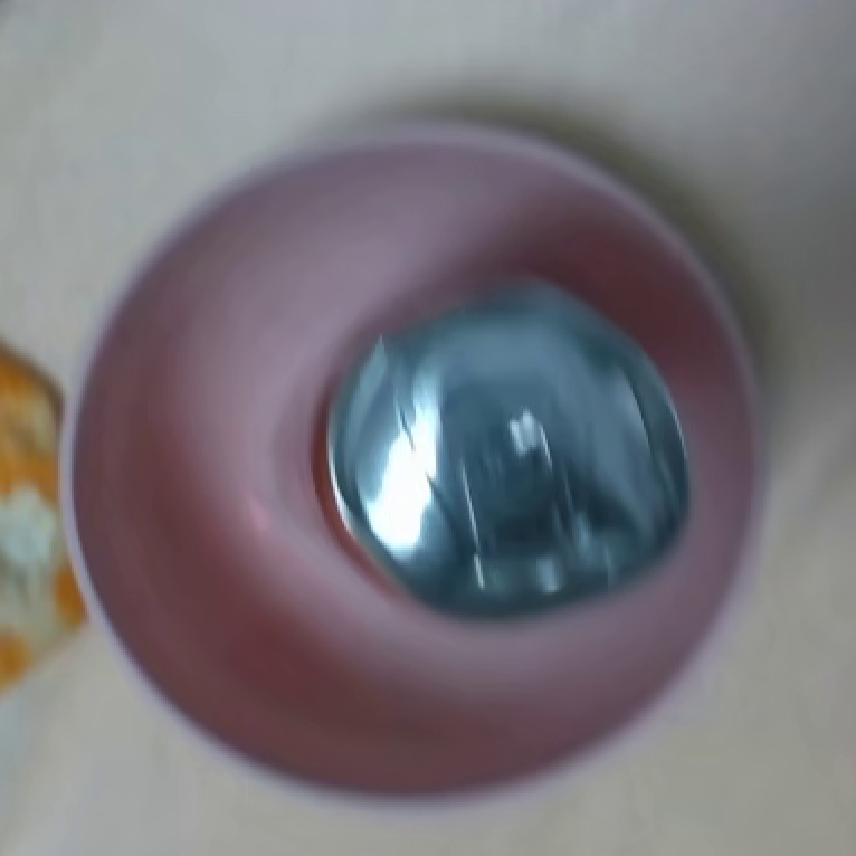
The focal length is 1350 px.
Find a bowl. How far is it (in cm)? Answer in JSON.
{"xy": [229, 579], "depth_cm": 34.1}
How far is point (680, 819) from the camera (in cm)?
36.4
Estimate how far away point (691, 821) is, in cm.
36.4
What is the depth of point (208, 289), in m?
0.312
